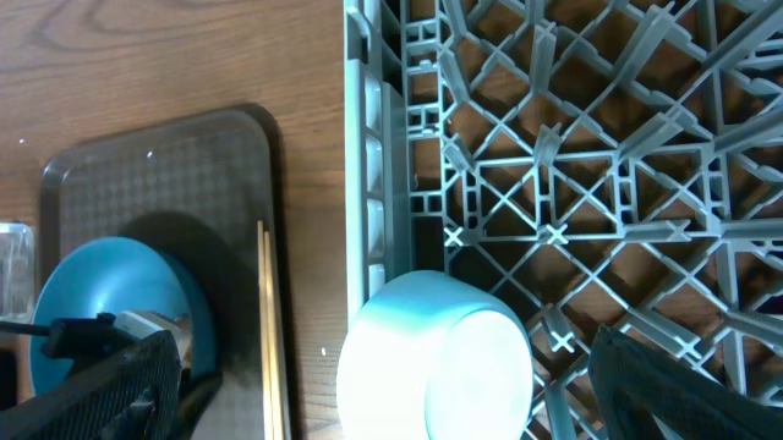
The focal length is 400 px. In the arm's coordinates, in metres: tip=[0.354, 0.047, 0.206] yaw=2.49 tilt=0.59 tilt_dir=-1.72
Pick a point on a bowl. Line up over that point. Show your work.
Bowl: at (436, 366)
Spot straight below the gripper: (457, 305)
Gap right in the image ≈ -0.007 m
Gap up in the image ≈ -0.027 m
Image right, in the arm's axes = (cos(yaw), sin(yaw)) = (cos(2.49), sin(2.49)) = (-0.795, 0.606)
Image up, in the arm's axes = (-sin(yaw), cos(yaw)) = (-0.606, -0.795)
Move = gap right × image right + gap up × image up = -0.007 × (-0.795, 0.606) + (-0.027) × (-0.606, -0.795) = (0.022, 0.017) m
Goal = tip + move = (0.354, 0.047) + (0.022, 0.017) = (0.376, 0.064) m
Length of the move = √(0.022² + 0.017²) = 0.028 m
Lined up to begin with (within 0.02 m)? 0.028 ≥ 0.02, so no
